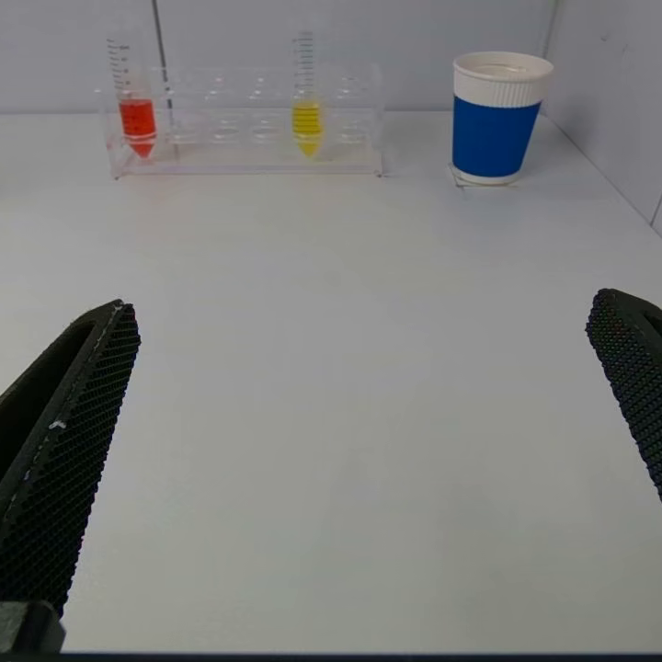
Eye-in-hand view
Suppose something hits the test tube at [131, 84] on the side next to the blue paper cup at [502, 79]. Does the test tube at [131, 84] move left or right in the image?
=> Left
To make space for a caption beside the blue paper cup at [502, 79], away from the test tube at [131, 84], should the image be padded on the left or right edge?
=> Right
